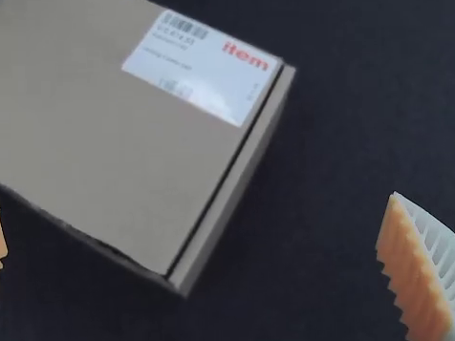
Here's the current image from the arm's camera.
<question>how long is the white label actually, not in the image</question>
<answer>67 mm</answer>
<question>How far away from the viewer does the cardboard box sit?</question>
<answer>256 mm</answer>
